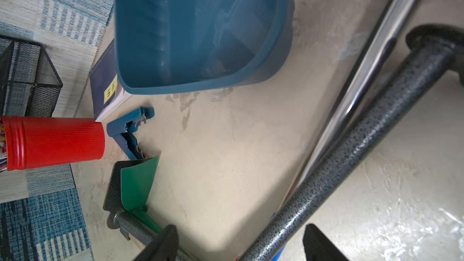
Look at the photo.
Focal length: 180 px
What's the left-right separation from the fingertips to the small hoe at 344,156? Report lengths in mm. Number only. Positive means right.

78

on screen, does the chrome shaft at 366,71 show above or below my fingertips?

above

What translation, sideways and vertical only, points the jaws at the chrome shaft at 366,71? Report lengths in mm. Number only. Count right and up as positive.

(105, 68)

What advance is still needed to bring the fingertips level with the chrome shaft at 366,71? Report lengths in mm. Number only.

92

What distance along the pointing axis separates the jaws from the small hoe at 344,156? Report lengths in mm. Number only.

51

